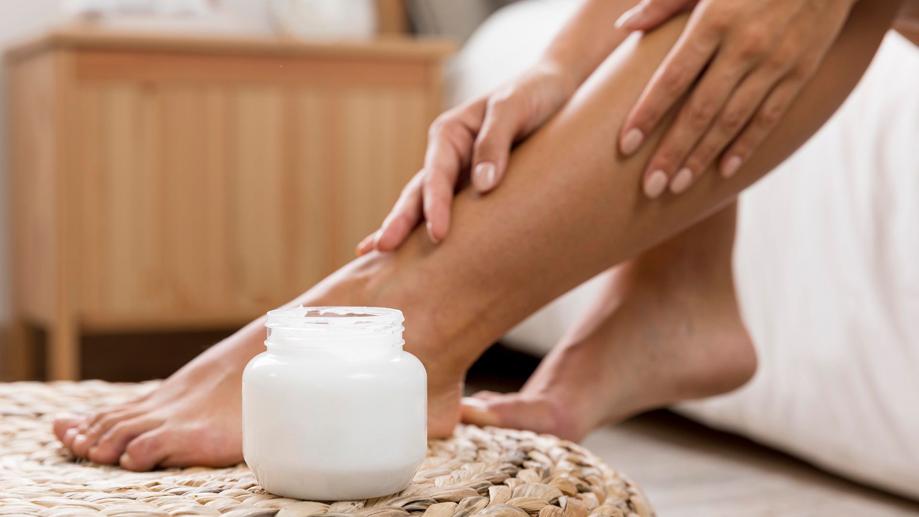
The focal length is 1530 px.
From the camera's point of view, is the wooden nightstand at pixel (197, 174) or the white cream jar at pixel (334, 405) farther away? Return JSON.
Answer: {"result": "wooden nightstand"}
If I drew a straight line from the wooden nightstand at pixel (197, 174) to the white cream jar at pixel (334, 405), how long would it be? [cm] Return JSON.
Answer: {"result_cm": 96.6}
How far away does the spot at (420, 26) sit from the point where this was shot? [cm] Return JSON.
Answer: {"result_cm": 189.7}
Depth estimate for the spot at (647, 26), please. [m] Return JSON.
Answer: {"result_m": 0.809}
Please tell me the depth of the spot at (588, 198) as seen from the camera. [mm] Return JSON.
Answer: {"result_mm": 783}
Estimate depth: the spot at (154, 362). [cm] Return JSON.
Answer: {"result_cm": 185.3}
